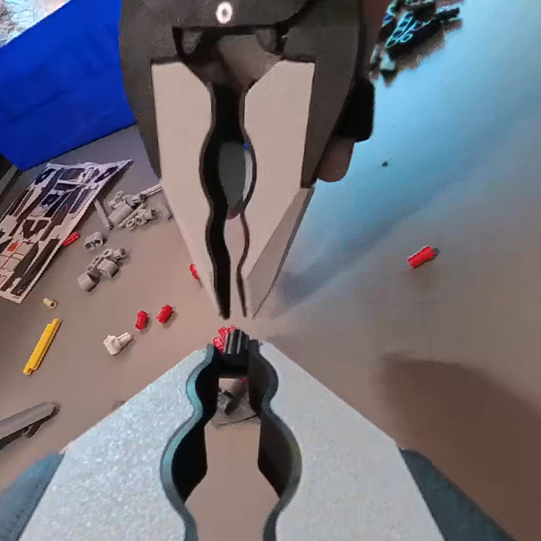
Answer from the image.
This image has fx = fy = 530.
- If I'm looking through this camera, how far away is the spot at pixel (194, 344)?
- Looks like 0.271 meters.
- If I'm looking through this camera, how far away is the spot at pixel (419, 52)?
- Looks like 0.356 meters.
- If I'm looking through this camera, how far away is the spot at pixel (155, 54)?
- Looks like 0.227 meters.
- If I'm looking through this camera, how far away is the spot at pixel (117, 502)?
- Looks like 0.076 meters.
